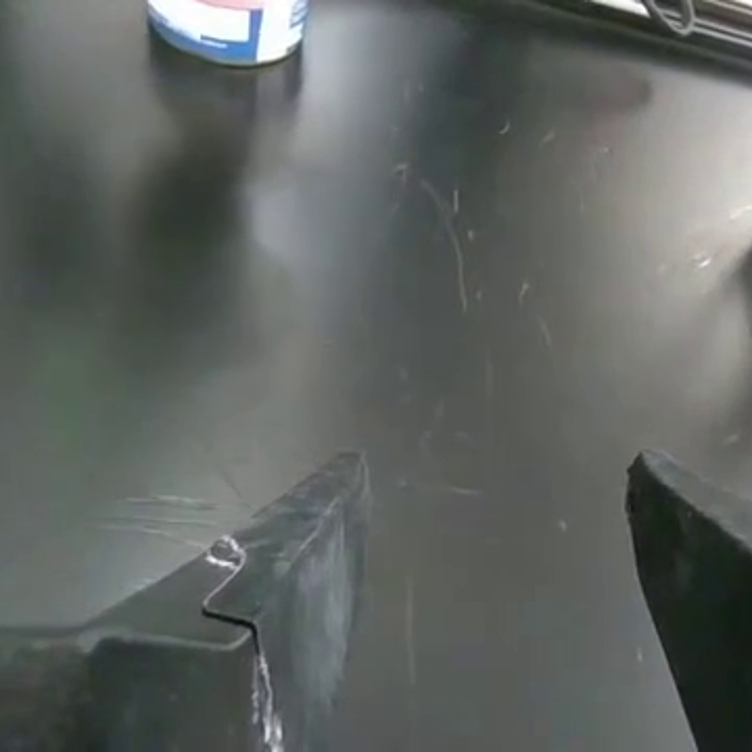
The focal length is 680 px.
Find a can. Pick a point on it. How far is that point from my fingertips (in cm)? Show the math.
Where the fingertips would meet: at (513, 486), depth ≈ 10.9 cm
Can: at (239, 32), depth ≈ 33.1 cm
Forward = object depth - fingertip depth = 33.1 - 10.9 = 22.2 cm
Right of the fingertips ≈ -11.2 cm
Down from the fingertips ≈ -18.4 cm
Distance = √(forward² + right² + down²) = √(22.2² + (-11.2)² + (-18.4)²) = 30.9 cm
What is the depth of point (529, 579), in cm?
22.5
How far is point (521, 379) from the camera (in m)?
0.273
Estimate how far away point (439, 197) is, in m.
0.325
